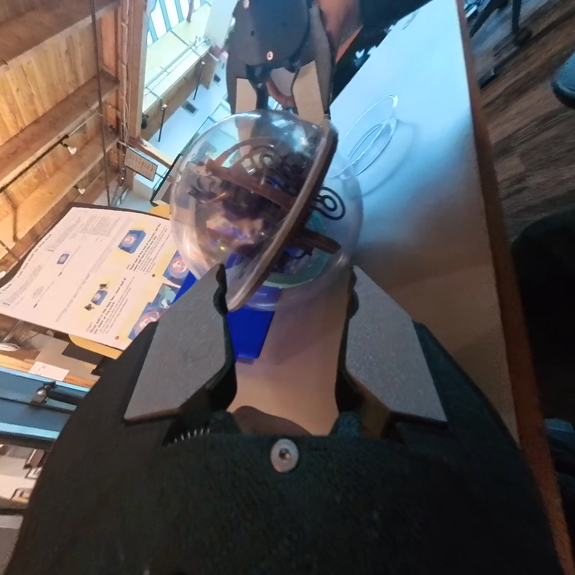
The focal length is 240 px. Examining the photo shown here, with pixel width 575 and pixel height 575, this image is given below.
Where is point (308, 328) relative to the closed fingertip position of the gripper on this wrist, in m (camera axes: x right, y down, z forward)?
(0.020, 0.054, 0.079)

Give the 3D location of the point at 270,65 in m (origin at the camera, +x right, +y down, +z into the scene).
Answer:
(-0.016, -0.203, 0.221)

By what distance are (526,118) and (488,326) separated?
1.490 meters

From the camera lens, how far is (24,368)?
362.9 centimetres

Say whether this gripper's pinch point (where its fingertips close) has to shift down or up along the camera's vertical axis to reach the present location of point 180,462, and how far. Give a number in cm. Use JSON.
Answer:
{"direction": "down", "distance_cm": 5.0}

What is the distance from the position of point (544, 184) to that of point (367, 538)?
1.261m

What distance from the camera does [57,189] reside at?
4.385 m

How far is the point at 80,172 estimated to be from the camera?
15.179ft

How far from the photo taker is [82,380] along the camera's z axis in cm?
378.1

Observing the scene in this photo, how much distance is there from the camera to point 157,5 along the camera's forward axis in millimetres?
4626

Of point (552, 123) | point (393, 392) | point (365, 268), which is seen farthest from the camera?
point (552, 123)

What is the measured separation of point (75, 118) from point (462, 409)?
5.710 metres

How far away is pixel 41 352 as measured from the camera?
4.323m

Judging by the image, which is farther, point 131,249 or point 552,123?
point 552,123

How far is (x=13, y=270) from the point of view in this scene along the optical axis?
0.530 meters

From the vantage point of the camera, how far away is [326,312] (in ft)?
0.713

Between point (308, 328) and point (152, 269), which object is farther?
point (152, 269)

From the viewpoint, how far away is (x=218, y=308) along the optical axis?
100mm

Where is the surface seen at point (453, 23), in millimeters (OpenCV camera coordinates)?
(195, -310, 283)

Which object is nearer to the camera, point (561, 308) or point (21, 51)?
point (561, 308)

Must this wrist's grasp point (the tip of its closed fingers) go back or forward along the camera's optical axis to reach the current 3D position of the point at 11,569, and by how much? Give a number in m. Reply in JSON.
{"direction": "back", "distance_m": 0.112}

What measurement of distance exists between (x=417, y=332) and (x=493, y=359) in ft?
0.161

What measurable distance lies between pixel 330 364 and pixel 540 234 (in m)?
0.273

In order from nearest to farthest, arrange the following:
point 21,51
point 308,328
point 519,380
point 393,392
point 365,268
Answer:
1. point 393,392
2. point 519,380
3. point 365,268
4. point 308,328
5. point 21,51

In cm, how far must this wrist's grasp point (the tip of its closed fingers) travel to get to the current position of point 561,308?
25.7

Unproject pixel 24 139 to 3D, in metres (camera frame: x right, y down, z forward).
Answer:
(-3.697, -2.075, 3.386)

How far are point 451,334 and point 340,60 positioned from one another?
191.8cm
